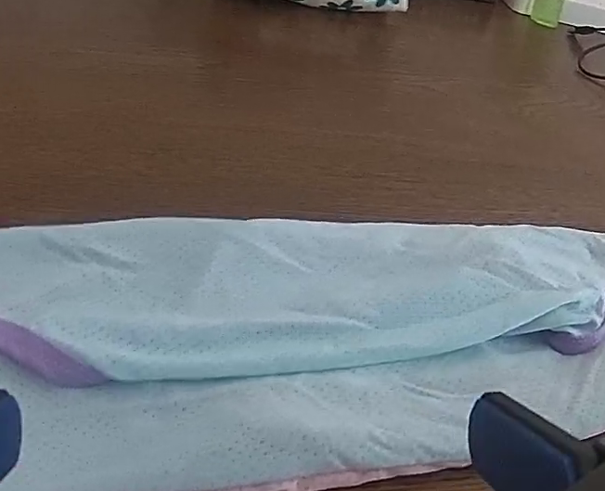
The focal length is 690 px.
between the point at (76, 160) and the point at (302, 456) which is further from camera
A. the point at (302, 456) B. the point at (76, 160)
B. the point at (76, 160)

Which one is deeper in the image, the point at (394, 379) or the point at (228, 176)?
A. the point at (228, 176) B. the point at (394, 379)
A. the point at (228, 176)

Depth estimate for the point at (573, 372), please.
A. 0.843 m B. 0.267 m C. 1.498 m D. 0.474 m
B. 0.267 m

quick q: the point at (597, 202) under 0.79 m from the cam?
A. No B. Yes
B. Yes

